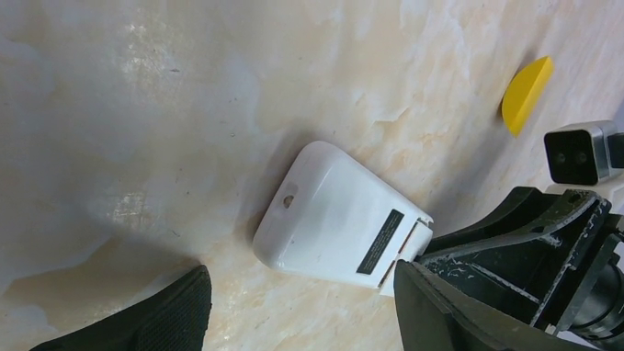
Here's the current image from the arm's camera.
the small yellow block side relative to gripper (left/right) ... right
forward gap from the gripper tips along the approach axis to the small yellow block (inches) ... 6.4
